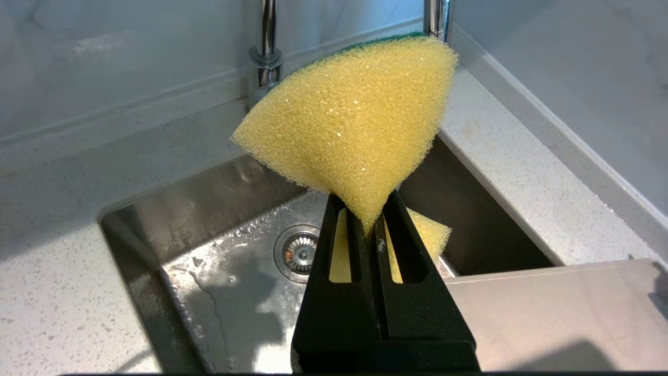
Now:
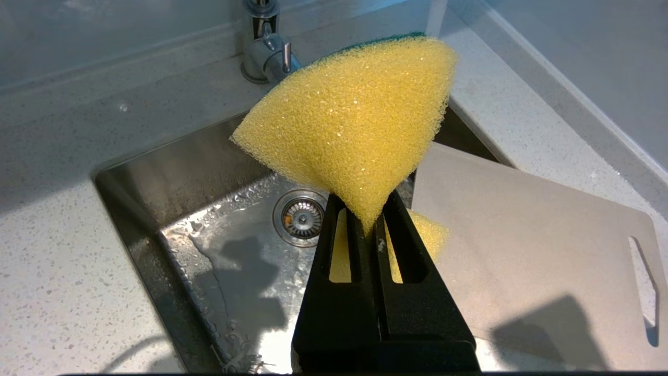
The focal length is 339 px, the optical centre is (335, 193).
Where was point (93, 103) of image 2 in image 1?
[102, 146]
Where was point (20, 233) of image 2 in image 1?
[26, 277]
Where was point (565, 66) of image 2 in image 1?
[559, 109]
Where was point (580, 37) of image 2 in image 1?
[572, 83]
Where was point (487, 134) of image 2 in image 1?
[485, 175]
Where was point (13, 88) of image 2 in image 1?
[28, 134]
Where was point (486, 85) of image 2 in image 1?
[483, 125]
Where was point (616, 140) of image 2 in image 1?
[611, 181]
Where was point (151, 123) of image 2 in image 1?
[157, 165]
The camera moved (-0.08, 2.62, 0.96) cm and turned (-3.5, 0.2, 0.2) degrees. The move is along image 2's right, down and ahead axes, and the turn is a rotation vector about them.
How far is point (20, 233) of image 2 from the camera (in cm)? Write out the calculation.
In image 1: (26, 277)
Lens distortion: small
Corrected for the turn = (26, 277) rotated by (3.5, -0.2, -0.2) degrees = (28, 257)
Disparity in y = 257 - 233 = 24 px
Pixels from centre = 257 - 193 = 64 px
Depth = (focal length · move down - pixels from centre · move ahead) / disparity = (339 · 2.62 - 64 · 0.96) / 24 = (888.18 - 61.44) / 24 = 826.74 / 24 = 34.4 cm
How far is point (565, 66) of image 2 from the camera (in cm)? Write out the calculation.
In image 1: (559, 109)
Lens distortion: small
Corrected for the turn = (559, 109) rotated by (3.5, -0.2, -0.2) degrees = (561, 86)
Disparity in y = 86 - 66 = 20 px
Pixels from centre = 86 - 193 = -107 px
Depth = (focal length · move down - pixels from centre · move ahead) / disparity = (339 · 2.62 - (-107) · 0.96) / 20 = (888.18 - (-102.72)) / 20 = 990.9 / 20 = 49.5 cm
